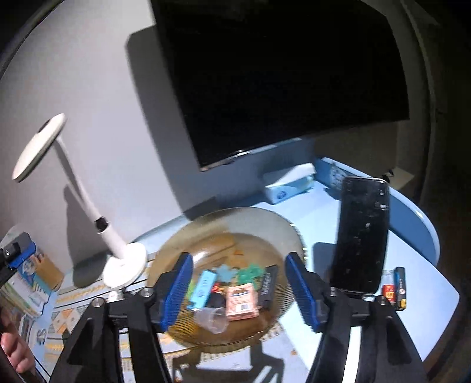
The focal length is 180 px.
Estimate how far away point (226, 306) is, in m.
0.250
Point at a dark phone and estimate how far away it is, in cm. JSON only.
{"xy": [363, 222], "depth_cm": 20.2}
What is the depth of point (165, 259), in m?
0.327
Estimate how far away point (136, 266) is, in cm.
38.5
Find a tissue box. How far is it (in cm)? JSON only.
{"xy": [283, 184], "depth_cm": 45.2}
